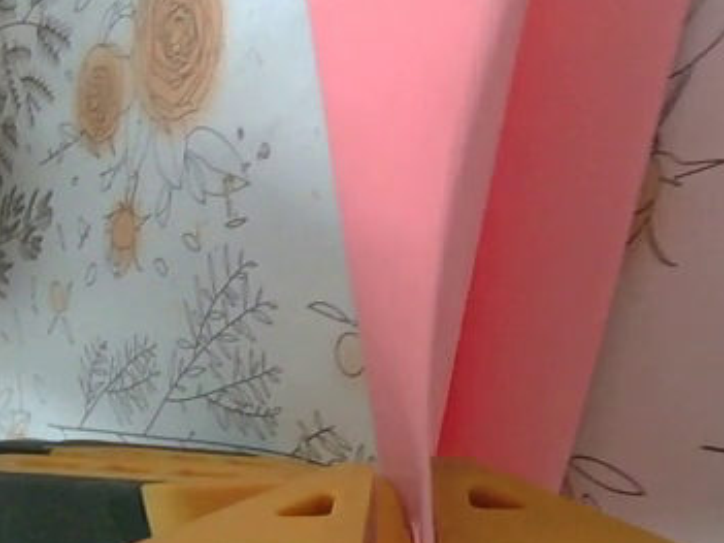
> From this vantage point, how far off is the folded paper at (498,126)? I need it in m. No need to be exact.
0.11
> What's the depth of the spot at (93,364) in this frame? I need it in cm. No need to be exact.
23
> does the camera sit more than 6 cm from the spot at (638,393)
Yep
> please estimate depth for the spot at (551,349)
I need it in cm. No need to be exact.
11
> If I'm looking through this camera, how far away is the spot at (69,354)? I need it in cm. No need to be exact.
24
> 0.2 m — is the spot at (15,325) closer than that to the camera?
Nope
